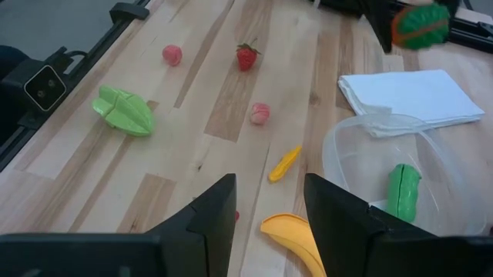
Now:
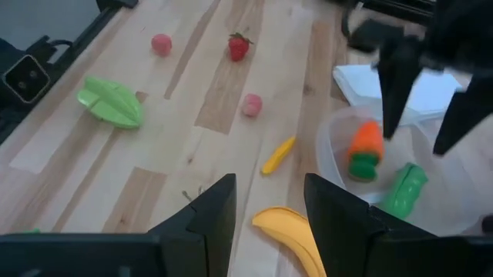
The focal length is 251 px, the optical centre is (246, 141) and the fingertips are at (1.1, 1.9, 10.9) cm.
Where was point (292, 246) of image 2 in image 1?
[298, 252]
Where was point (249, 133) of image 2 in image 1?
[256, 141]
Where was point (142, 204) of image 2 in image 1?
[153, 210]
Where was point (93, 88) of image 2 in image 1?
[107, 96]
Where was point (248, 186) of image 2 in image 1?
[256, 194]
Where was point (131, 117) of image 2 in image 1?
[142, 125]
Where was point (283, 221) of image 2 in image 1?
[289, 227]
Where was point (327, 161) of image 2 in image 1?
[334, 169]
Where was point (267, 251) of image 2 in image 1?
[275, 257]
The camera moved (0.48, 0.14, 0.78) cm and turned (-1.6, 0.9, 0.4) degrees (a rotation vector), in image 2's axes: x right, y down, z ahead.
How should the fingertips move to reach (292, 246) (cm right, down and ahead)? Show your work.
Same point in image 1: (298, 252)
Lens distortion: small
Corrected for the turn = (298, 252) rotated by (1.6, -0.9, -0.4) degrees = (294, 243)
Disparity in y = 243 - 246 = -3 px, too small to triangulate
Estimated depth ~ 24.7 cm
Right of the camera = (x - centre x) * depth / focal length = (292 - 246) * 24.7 / 251 = 4.5 cm
Down from the camera = (y - centre y) * depth / focal length = (246 - 141) * 24.7 / 251 = 10.3 cm
Offset = (right, down, depth) - fingertips = (4.5, 10.3, 24.7) - (1.1, 1.9, 10.9) = (3.4, 8.4, 13.8) cm
Between the fingers? no
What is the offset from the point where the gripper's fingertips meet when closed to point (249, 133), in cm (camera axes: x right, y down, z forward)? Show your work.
Same point in image 1: (256, 141)
Lens distortion: small
Corrected for the turn = (256, 141) rotated by (1.6, -0.9, -0.4) degrees = (252, 134)
Disparity in x = 252 - 249 = 3 px, too small to triangulate
Estimated depth ~ 32.7 cm
Right of the camera = (x - centre x) * depth / focal length = (249 - 246) * 32.7 / 251 = 0.4 cm
Down from the camera = (y - centre y) * depth / focal length = (133 - 141) * 32.7 / 251 = -1.0 cm
Offset = (right, down, depth) - fingertips = (0.4, -1.0, 32.7) - (1.1, 1.9, 10.9) = (-0.7, -2.9, 21.8) cm
Between the fingers? no
